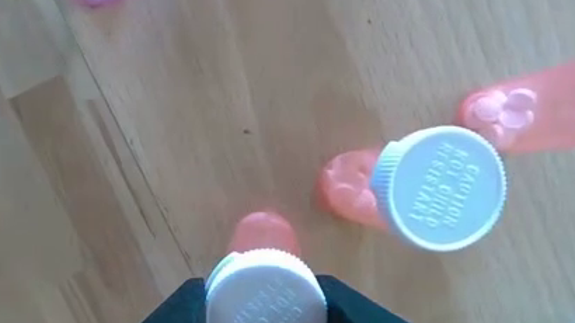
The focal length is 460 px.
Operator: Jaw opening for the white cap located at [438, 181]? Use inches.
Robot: 1.1 inches
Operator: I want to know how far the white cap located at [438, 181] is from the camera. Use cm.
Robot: 9.5 centimetres
